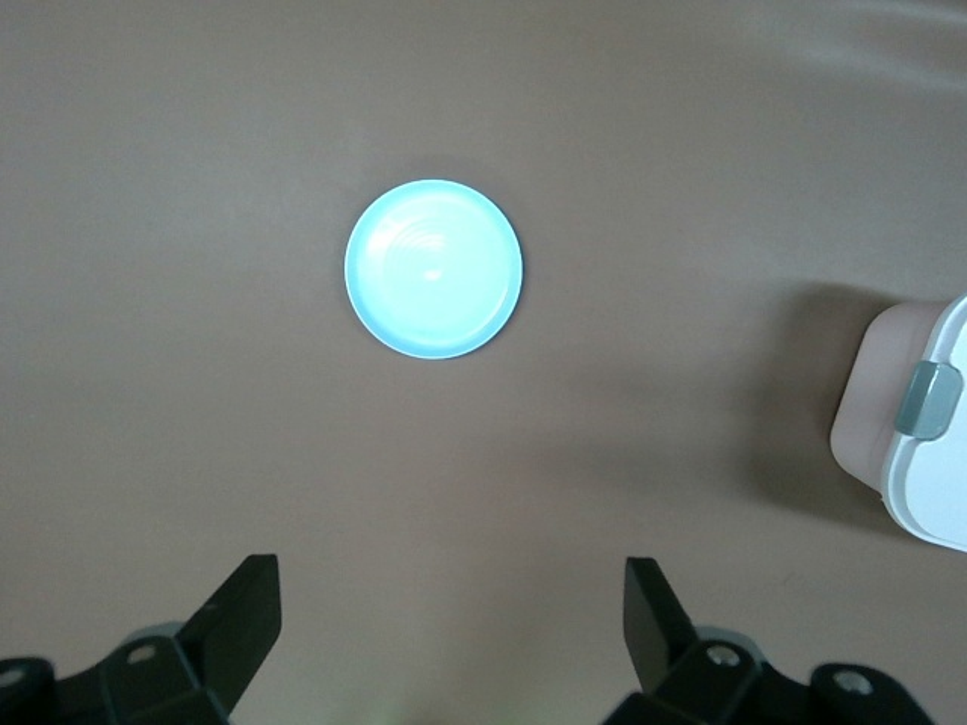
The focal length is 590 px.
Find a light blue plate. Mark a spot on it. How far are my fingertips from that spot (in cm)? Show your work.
Where the fingertips would meet: pixel (451, 590), depth ≈ 16.4 cm
Light blue plate: pixel (434, 268), depth ≈ 61.9 cm
Forward = object depth - fingertip depth = 61.9 - 16.4 = 45.5 cm
Right of the fingertips ≈ -4.6 cm
Down from the fingertips ≈ -16.9 cm
Straight-line distance = √(forward² + right² + down²) = √(45.5² + (-4.6)² + (-16.9)²) = 48.8 cm
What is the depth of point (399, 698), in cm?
70.2
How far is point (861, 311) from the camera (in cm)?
63.8
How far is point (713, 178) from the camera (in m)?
0.617
